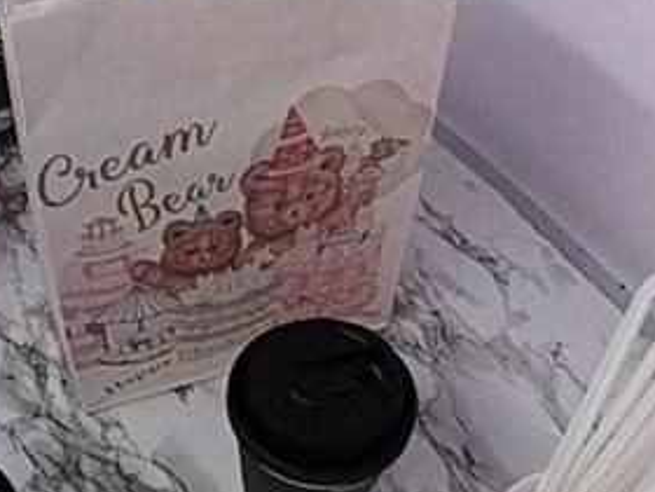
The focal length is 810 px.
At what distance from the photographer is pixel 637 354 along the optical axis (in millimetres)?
310

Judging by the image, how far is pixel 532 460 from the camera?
48.5 cm

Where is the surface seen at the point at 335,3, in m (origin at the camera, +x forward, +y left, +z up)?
(0.346, -0.005, 0.107)

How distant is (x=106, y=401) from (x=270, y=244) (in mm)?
143

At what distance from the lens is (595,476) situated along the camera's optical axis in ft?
1.077

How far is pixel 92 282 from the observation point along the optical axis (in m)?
0.394

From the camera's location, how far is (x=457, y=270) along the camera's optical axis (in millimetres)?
596

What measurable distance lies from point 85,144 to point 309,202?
0.129 m

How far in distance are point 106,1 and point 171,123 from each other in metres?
0.069

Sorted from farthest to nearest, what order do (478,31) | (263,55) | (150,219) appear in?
1. (478,31)
2. (150,219)
3. (263,55)

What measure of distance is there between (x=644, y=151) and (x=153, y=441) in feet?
1.316

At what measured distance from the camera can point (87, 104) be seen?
32.3 centimetres

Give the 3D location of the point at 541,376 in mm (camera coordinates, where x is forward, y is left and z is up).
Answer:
(535, -147, -86)

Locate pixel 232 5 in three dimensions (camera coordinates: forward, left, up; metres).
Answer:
(0.324, 0.038, 0.100)

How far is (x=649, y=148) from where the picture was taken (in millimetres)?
562

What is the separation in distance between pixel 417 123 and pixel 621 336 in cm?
16.0

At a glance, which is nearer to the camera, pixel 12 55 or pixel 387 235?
pixel 12 55

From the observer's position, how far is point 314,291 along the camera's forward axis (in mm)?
478

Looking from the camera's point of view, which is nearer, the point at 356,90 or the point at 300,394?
the point at 300,394

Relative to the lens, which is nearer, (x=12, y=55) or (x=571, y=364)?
(x=12, y=55)

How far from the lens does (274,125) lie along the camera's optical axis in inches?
14.84

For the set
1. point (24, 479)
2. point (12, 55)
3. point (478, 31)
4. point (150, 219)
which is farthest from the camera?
point (478, 31)

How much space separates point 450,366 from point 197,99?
27.0cm
